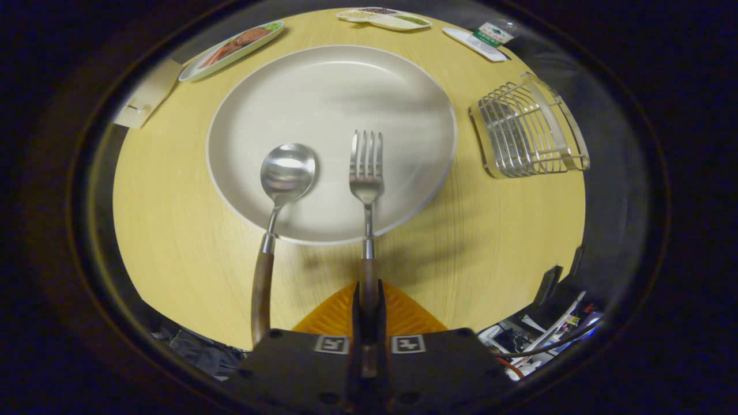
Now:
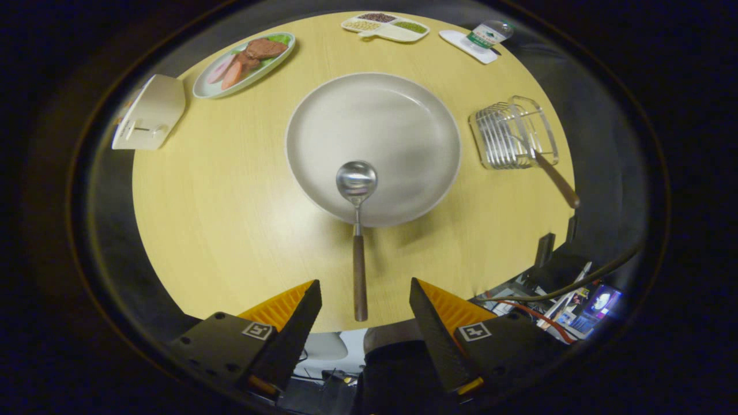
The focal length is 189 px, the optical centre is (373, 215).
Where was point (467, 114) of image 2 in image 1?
[468, 105]
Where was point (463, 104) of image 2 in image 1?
[465, 95]
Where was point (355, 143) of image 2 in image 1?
[304, 122]
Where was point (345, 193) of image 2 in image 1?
[267, 188]
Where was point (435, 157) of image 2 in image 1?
[417, 148]
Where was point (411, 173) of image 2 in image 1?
[377, 168]
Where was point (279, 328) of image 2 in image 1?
on the gripper
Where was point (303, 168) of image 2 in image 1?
[232, 151]
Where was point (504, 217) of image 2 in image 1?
[510, 245]
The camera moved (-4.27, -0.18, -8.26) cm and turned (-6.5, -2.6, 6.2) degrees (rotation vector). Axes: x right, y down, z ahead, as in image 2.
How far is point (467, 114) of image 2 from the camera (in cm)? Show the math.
In image 1: (468, 105)
Lens distortion: too large to triangulate
Estimated depth: about 22.7 cm
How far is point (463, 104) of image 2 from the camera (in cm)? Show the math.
In image 1: (465, 95)
Lens distortion: too large to triangulate
Estimated depth: about 22.4 cm
